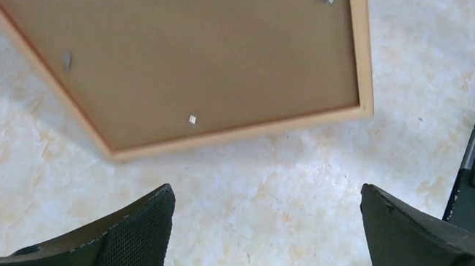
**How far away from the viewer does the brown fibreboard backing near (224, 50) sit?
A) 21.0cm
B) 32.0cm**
B

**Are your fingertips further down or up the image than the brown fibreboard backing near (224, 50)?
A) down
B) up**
A

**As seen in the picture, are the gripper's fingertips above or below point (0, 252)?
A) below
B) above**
B

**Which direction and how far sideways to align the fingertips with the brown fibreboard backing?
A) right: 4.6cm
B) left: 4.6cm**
B

